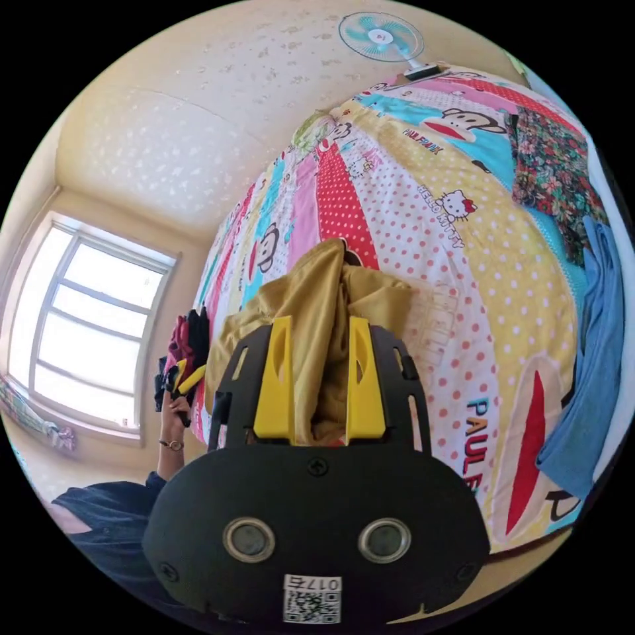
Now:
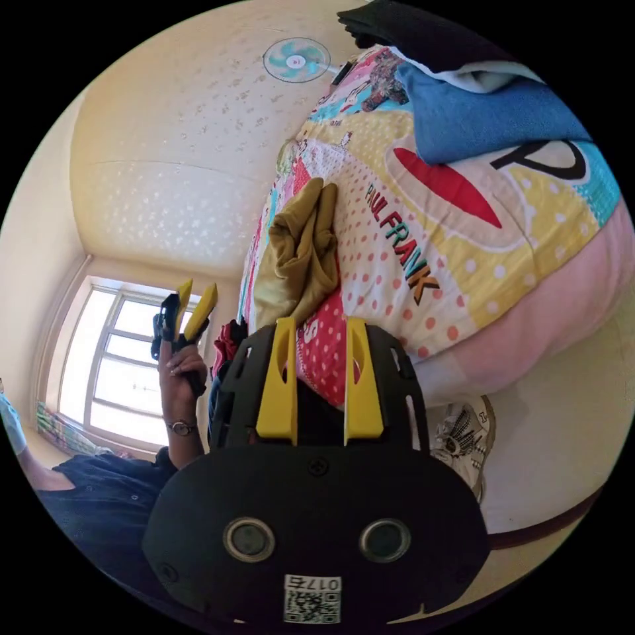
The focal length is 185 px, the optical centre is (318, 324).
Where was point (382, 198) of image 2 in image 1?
[486, 448]
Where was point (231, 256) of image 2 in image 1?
[206, 217]
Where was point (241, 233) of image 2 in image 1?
[225, 195]
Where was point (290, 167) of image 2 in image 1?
[314, 146]
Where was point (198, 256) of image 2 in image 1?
[169, 208]
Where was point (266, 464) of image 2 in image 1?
on the gripper
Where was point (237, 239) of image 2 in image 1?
[218, 201]
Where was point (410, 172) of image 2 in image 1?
[525, 442]
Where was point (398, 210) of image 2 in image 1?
[486, 478]
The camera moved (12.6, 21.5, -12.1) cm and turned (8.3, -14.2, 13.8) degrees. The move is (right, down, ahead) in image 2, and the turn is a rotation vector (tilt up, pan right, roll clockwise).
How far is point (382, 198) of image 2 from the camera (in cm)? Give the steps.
Same point in image 1: (486, 448)
Lens distortion: too large to triangulate
Estimated depth ≈ 16.6 cm
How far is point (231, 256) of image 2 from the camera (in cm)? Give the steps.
Same point in image 1: (206, 217)
Lens distortion: too large to triangulate
Estimated depth ≈ 189.9 cm
